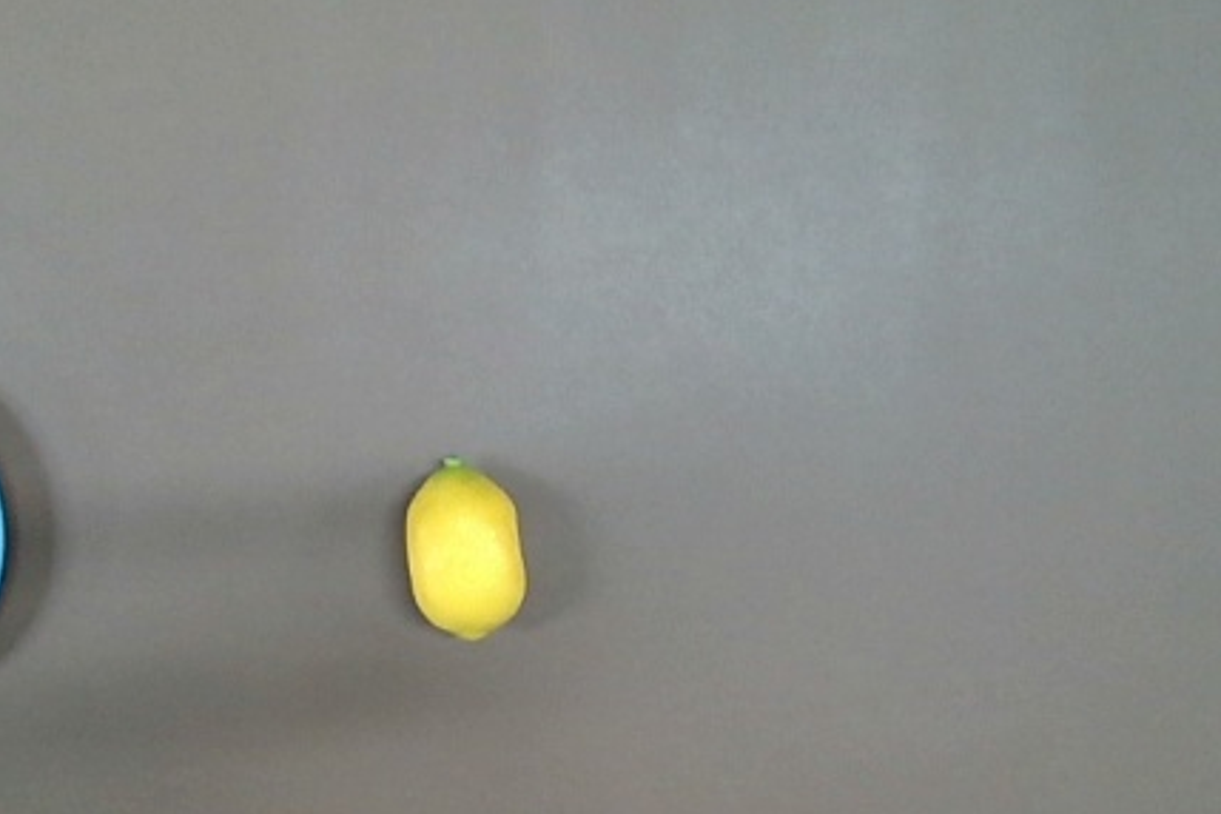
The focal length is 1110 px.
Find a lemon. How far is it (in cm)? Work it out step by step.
Pixel: (468, 564)
Endpoints: (451, 458), (476, 639)
Size in pixels = √((476 - 451)² + (639 - 458)²) = 183 px
Physical size ≈ 9.3 cm
Distance from the camera = focal length · physical size / size in pixels = 1110 · 9.3 / 183 = 56.4 cm
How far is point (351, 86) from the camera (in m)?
0.56
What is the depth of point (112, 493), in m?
0.60
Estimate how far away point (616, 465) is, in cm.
58.8
